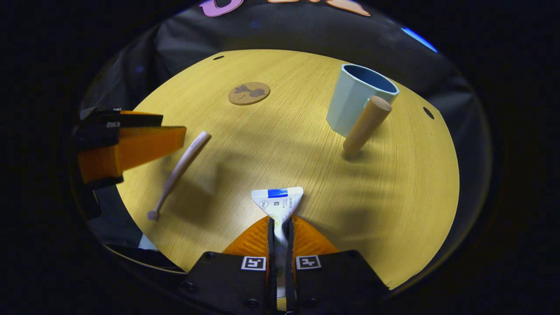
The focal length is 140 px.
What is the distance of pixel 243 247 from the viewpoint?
0.258ft

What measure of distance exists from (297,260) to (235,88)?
321 millimetres

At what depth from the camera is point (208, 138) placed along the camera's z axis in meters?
0.193

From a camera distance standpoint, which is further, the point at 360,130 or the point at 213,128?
the point at 213,128

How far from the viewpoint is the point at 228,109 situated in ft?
0.723

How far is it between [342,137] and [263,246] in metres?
0.180

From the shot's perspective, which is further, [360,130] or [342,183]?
[342,183]

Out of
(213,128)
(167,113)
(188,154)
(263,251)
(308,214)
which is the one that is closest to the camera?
(263,251)

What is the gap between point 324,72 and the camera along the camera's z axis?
0.282 meters

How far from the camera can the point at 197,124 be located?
0.687 ft

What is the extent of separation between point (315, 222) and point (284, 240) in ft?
0.176

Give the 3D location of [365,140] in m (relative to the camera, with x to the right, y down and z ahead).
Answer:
(0.085, -0.023, 0.121)

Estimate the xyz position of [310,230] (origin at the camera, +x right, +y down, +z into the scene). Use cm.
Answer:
(2.6, 6.7, 10.3)

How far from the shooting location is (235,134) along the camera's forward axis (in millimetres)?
193

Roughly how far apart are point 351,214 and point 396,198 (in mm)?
80

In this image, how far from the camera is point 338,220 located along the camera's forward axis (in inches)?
5.27

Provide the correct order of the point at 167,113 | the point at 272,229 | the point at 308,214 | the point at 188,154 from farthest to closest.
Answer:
the point at 167,113 > the point at 188,154 > the point at 308,214 > the point at 272,229

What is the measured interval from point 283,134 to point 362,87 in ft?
0.402

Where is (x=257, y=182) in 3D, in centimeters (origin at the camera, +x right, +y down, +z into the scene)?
(-2.7, 2.8, 15.9)

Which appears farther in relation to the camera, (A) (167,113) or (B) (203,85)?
(B) (203,85)

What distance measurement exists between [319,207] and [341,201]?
0.027 m

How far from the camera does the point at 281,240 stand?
0.313ft

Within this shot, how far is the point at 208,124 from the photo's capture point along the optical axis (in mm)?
206
